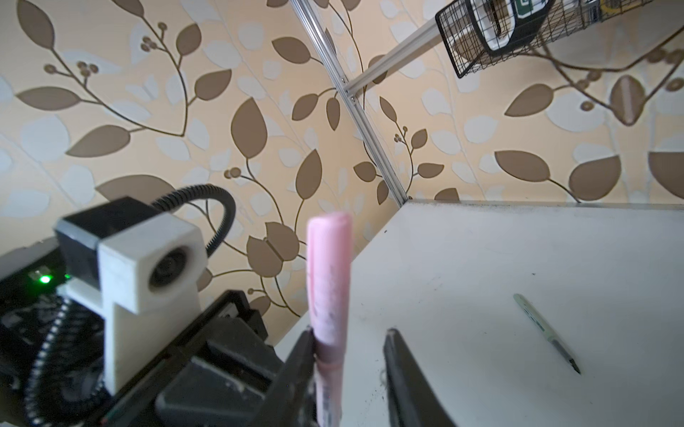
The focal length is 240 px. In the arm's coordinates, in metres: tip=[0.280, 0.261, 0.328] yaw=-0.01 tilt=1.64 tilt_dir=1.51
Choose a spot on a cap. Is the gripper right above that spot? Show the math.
Cap: at (330, 281)
Going straight down, the gripper lands at: (349, 345)
Error right in the image: about 0.013 m (measured in the arm's xy plane; from this camera angle, the point appears left of the landing spot)
Error up in the image: about -0.008 m (measured in the arm's xy plane; from this camera angle, the point appears above the landing spot)
Image right, in the arm's axes = (cos(yaw), sin(yaw)) = (cos(-0.01), sin(-0.01)) = (1.000, -0.010)
Image up, in the arm's axes = (-sin(yaw), cos(yaw)) = (0.010, 1.000)
Move = error right * image right + error up * image up = 0.013 * (1.000, -0.010) + (-0.008) * (0.010, 1.000) = (0.013, -0.008) m
New position = tip + move = (0.280, 0.261) + (0.013, -0.008) = (0.293, 0.253) m
Length of the move = sqrt(0.013^2 + (-0.008)^2) = 0.015 m
Lined up (within 0.02 m)? 0.015 < 0.02, so yes
